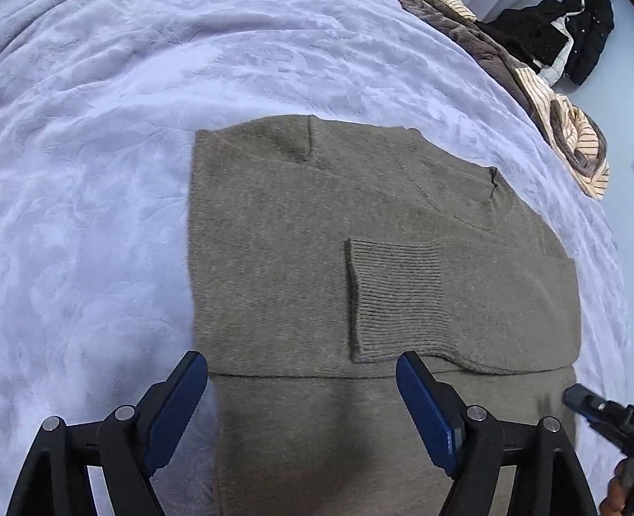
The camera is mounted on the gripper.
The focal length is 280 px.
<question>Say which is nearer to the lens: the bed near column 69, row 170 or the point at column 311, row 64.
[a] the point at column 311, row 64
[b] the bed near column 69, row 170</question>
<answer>b</answer>
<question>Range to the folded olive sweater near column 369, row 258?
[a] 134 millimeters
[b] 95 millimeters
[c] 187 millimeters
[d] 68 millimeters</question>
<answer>c</answer>
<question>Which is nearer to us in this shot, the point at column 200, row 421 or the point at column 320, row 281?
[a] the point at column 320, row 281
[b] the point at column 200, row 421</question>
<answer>b</answer>
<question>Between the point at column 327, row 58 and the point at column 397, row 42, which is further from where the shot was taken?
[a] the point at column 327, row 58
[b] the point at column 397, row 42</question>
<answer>b</answer>
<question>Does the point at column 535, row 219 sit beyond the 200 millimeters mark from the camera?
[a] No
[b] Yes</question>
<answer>b</answer>
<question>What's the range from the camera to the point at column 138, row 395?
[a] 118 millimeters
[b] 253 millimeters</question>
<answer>a</answer>
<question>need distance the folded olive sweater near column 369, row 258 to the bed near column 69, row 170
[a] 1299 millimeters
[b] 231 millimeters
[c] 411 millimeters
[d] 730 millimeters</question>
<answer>b</answer>
